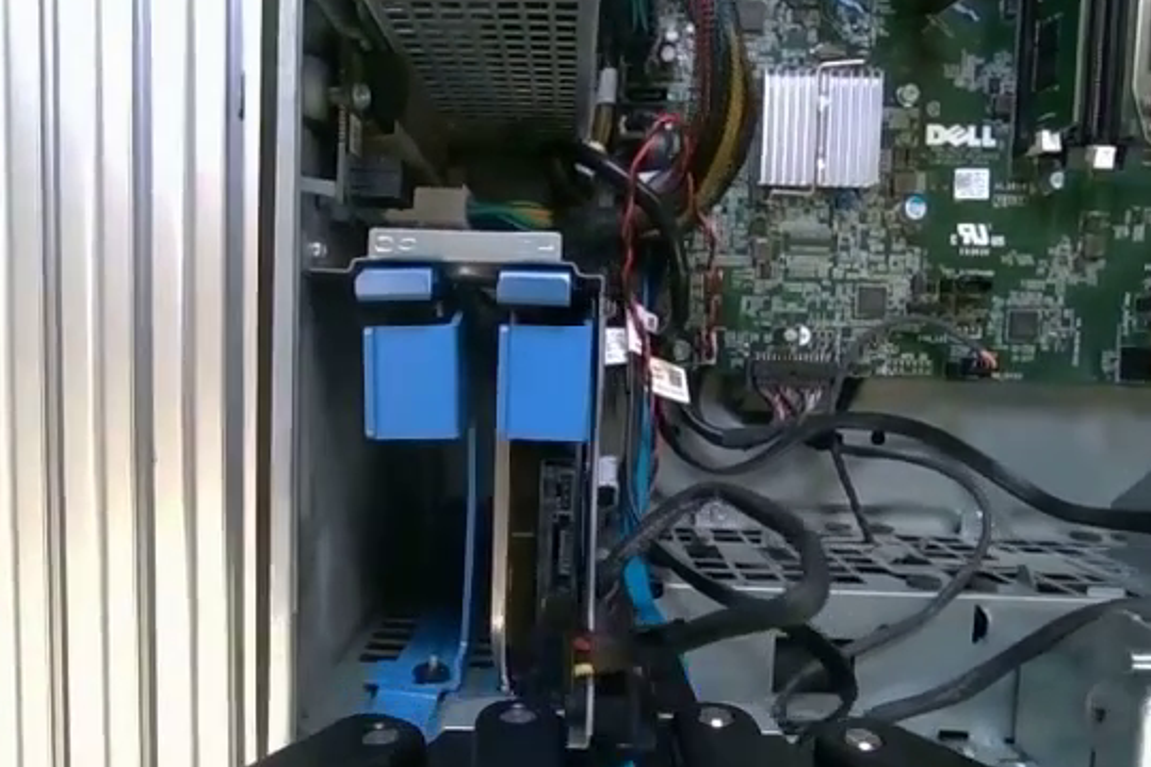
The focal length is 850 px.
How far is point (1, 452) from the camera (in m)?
0.359
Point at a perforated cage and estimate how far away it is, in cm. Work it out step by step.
Location: (499, 62)
Edge pixels: (410, 63), (593, 63)
Apparent span = 593 − 410 = 183 px
Actual span ≈ 4.9 cm
Depth = focal length × actual span ÷ apparent span = 850 × 4.9 ÷ 183 = 22.8 cm
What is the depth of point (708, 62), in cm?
25.4
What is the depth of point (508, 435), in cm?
19.4
